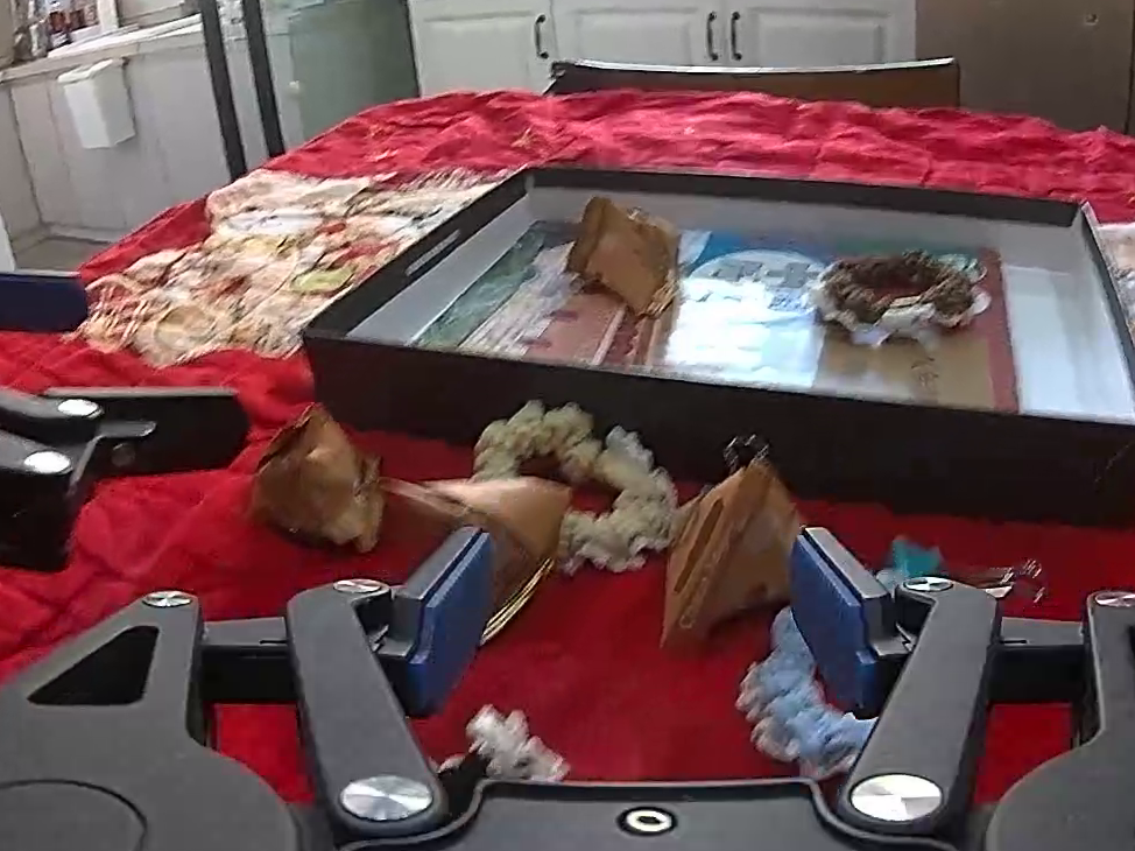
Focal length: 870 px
Q1. If the gripper ignored the item closer to the image's bottom edge, which of the blue scrunchie at column 797, row 703 or the brown pyramid packet at column 625, row 254 would it pick?
A1. the brown pyramid packet

Q2. For an observer opposite the camera and looking at it, does the brown pyramid packet at column 625, row 254 appear to the right of the brown scrunchie at column 899, row 289?
A2. yes

Q3. A point further along the ray from the brown pyramid packet at column 625, row 254 past the blue scrunchie at column 797, row 703 lies on which side of the blue scrunchie at column 797, row 703, right or left?
A3. right

Q4. Wiping the photo from its left edge toward its right edge, which gets reached sooner, the brown scrunchie at column 899, row 289 or the cream scrunchie at column 587, row 470?
A4. the cream scrunchie

Q5. If the camera pans right, will the blue scrunchie at column 797, row 703 drift toward the middle of the frame?
A5. yes

Q6. In a re-render with exponential distance fog, which would show stronger contrast, the cream scrunchie at column 587, row 470 or the blue scrunchie at column 797, row 703?
A6. the blue scrunchie

